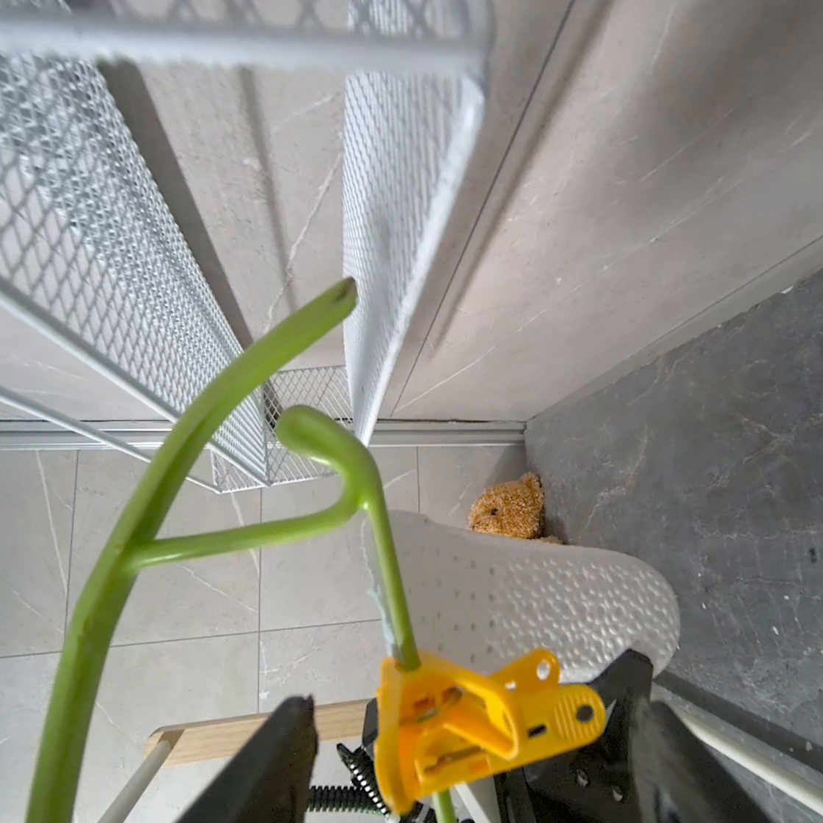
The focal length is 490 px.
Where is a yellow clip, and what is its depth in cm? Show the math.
Position in the image: (463, 725)
Endpoints: (376, 742), (558, 674)
Span in pixels = √((558 - 376)² + (742 - 674)²) = 194 px
True span ≈ 5.8 cm
Depth = focal length · true span / span in pixels = 490 · 5.8 / 194 = 14.6 cm
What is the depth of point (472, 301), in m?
0.415
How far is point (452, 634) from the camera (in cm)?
23.0
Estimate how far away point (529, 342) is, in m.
0.503
